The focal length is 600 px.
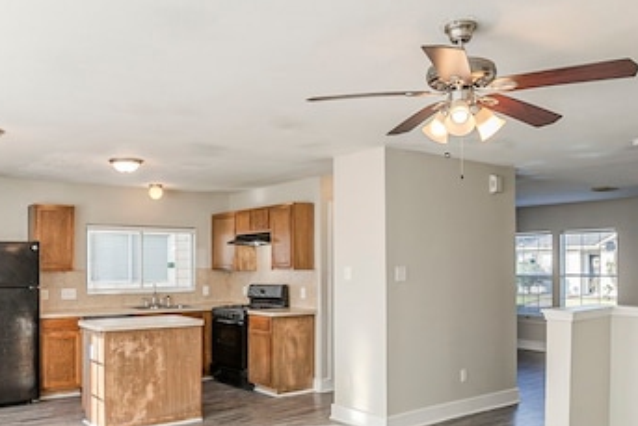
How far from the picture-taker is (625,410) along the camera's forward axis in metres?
4.65

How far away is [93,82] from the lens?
3.32 m

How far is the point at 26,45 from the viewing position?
2.77m

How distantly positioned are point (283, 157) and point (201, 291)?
127 inches

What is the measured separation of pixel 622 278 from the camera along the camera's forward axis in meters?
9.47

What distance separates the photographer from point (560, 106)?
13.4 feet

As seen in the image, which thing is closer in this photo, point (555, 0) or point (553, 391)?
point (555, 0)

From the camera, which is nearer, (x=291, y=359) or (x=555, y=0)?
(x=555, y=0)

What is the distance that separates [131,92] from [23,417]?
370cm

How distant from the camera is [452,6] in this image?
2.50 m

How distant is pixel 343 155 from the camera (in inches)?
219

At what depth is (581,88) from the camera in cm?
367

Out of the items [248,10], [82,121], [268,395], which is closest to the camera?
[248,10]

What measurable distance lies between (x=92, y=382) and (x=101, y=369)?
338 mm

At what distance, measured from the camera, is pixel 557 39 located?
2.90 metres

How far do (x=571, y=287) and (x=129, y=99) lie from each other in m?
8.59

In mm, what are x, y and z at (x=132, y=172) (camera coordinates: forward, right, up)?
(6181, -1947, 417)

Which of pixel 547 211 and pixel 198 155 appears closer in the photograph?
pixel 198 155

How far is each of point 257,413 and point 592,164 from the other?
164 inches

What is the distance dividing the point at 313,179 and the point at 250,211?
105 cm

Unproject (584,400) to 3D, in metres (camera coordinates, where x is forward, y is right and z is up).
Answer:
(4.48, 1.95, -1.40)

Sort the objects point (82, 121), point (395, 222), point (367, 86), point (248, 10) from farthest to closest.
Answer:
point (395, 222) > point (82, 121) > point (367, 86) > point (248, 10)

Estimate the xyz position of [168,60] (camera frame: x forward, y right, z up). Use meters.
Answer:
(3.01, -0.75, 0.75)
